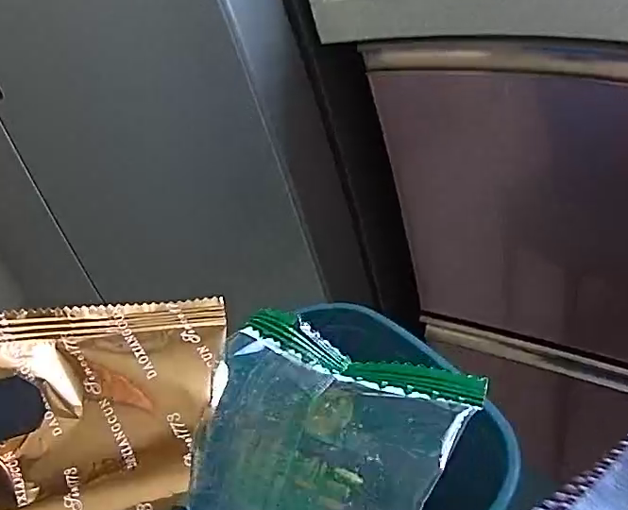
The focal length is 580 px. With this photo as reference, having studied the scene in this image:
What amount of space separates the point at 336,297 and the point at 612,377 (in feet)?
1.019

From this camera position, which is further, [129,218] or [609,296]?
[129,218]

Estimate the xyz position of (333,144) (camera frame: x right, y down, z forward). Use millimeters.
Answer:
(21, -114, 593)

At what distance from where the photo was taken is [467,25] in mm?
440

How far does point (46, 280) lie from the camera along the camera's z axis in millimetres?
1073

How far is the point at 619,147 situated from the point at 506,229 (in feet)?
0.492

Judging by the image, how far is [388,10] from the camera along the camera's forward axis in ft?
1.553

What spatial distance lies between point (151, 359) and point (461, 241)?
454 mm

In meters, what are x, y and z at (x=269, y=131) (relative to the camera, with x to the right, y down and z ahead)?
(-0.039, -0.113, 0.518)

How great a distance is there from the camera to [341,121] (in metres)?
0.587

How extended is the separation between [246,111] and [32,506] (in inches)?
16.27

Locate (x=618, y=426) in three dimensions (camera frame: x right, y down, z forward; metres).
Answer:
(0.345, 0.175, 0.569)

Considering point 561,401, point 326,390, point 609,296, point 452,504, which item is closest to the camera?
point 326,390

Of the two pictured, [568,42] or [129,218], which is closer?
[568,42]

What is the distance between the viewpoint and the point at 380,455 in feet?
0.344

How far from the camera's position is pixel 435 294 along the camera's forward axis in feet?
2.137

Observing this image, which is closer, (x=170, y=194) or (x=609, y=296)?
(x=609, y=296)

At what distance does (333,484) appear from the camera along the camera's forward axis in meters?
0.103

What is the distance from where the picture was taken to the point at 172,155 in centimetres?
61.4

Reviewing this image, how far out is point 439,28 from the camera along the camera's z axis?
45.7 centimetres

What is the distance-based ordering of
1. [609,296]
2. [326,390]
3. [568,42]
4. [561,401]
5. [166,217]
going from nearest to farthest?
[326,390] < [568,42] < [609,296] < [561,401] < [166,217]

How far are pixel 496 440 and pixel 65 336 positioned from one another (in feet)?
0.619

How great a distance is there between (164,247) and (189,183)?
0.146 meters
